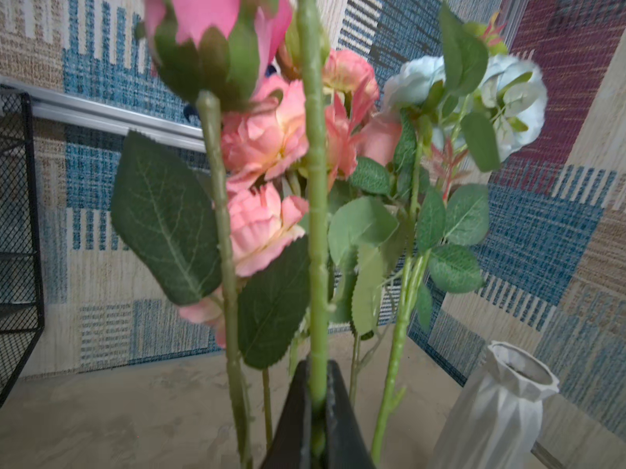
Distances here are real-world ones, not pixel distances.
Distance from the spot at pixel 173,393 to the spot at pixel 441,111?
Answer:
Around 51.8 centimeters, point to point.
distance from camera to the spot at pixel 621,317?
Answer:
Roughly 43.1 centimeters.
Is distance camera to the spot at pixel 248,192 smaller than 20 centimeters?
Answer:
Yes.
